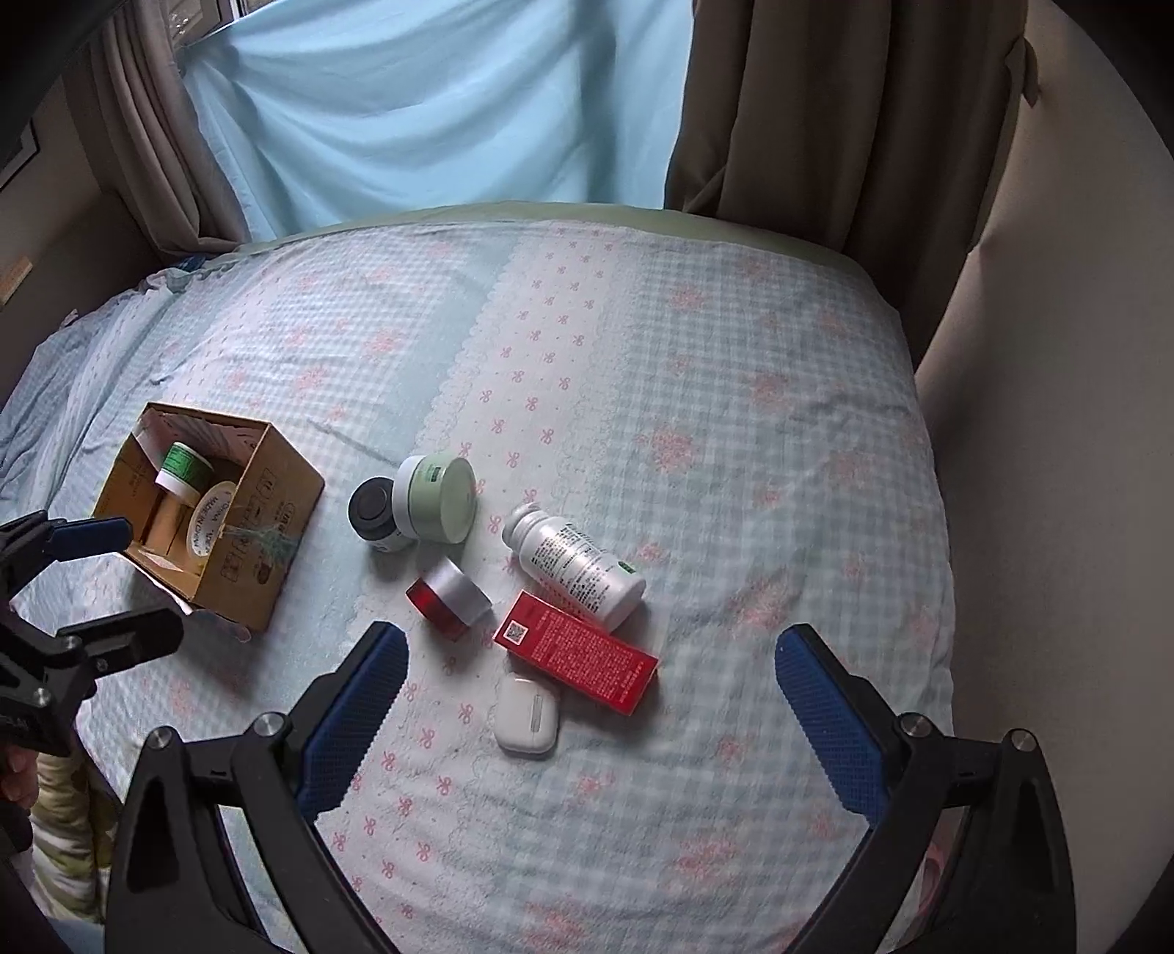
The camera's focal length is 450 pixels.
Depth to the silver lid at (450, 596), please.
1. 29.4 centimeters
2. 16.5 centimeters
1

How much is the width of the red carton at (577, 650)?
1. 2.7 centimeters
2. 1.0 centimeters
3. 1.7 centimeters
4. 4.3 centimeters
4

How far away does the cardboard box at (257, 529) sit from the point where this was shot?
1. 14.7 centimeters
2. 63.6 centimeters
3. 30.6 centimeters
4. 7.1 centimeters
3

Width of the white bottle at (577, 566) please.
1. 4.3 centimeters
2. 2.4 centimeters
1

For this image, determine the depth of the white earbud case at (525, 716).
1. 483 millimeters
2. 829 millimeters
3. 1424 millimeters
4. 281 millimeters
4

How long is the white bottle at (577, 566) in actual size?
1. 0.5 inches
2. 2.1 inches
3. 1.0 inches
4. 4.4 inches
4

